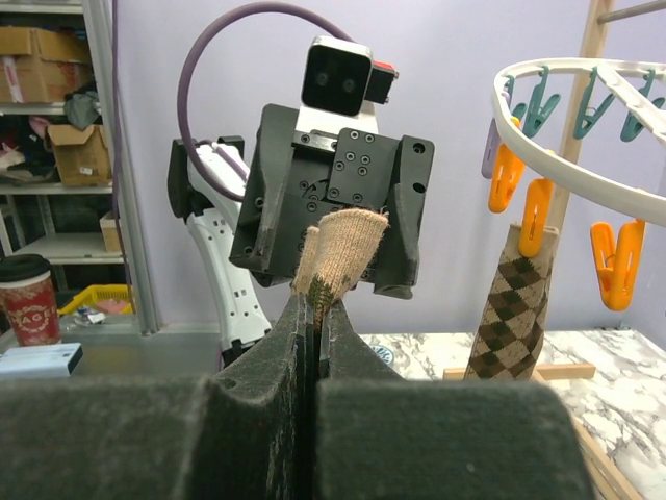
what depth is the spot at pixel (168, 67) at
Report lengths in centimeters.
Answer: 70.1 cm
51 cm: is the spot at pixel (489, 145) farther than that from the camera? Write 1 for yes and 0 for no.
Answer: 0
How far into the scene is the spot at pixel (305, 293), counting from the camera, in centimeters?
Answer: 13.9 cm
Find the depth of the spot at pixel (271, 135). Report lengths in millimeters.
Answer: 234 mm
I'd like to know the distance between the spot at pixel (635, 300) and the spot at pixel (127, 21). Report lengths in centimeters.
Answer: 114.4 cm
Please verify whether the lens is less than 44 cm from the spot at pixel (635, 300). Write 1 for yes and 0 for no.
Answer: 0
